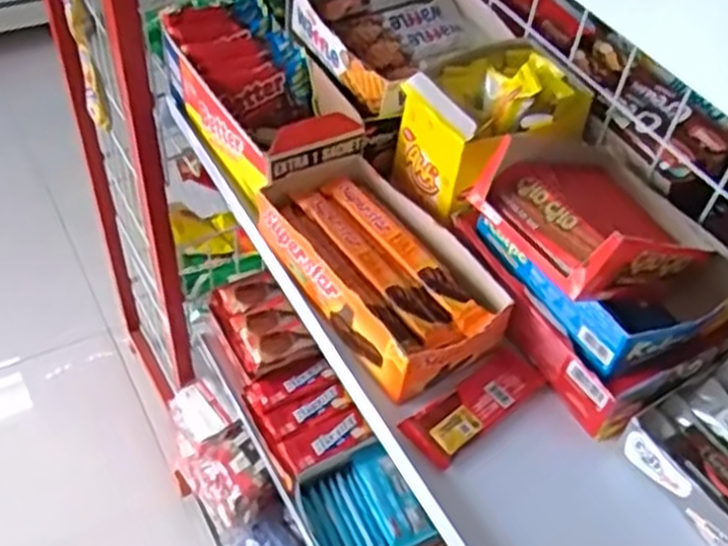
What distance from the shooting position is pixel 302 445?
3.122ft

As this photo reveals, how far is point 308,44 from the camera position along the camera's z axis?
77.3 cm

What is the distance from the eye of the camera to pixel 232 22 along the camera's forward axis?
797 millimetres

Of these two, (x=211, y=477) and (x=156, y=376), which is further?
(x=156, y=376)

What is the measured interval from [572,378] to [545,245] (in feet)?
0.340

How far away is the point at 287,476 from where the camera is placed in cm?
95.6

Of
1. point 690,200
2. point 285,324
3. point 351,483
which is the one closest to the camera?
point 690,200

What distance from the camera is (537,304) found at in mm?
614

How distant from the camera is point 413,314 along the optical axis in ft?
2.015

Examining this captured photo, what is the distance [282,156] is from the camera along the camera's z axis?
0.671 metres

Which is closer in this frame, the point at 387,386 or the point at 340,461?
the point at 387,386

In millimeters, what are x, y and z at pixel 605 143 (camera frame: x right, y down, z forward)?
(217, -116, 704)

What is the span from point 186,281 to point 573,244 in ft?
2.358

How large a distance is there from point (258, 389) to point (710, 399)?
1.891 ft

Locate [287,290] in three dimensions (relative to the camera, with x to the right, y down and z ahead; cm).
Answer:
(-10.3, 2.4, 107.1)

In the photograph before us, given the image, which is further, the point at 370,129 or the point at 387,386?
the point at 370,129

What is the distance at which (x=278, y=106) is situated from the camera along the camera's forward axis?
2.493 ft

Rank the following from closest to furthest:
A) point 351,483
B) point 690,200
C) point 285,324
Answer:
1. point 690,200
2. point 351,483
3. point 285,324

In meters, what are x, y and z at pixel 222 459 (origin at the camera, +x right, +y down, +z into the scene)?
(-0.208, 0.274, 1.165)

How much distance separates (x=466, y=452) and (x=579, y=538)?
0.103 m

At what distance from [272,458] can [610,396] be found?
0.511 m

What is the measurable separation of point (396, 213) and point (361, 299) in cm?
9.5

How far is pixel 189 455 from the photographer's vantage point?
1.260 m
